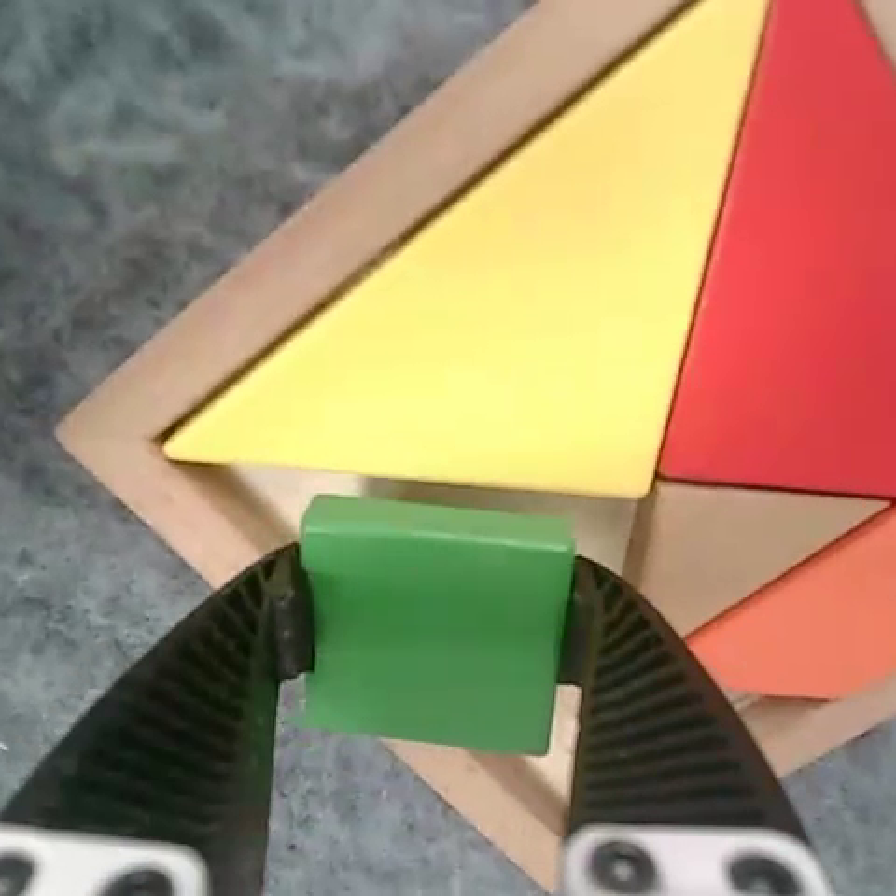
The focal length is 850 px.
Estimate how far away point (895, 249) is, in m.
0.113
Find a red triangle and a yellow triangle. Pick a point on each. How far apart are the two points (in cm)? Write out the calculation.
Red triangle: pixel (839, 280), depth ≈ 11.4 cm
Yellow triangle: pixel (540, 335), depth ≈ 11.6 cm
Gap across the image ≈ 4.0 cm
Depth gap = 11.6 - 11.4 = 0.2 cm
Distance = √(gap across the image² + depth gap²) = √(4.0² + 0.2²) = 4.0 cm
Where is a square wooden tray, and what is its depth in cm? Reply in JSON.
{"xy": [144, 402], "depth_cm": 12.0}
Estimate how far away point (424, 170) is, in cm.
10.8
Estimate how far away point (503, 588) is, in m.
0.113
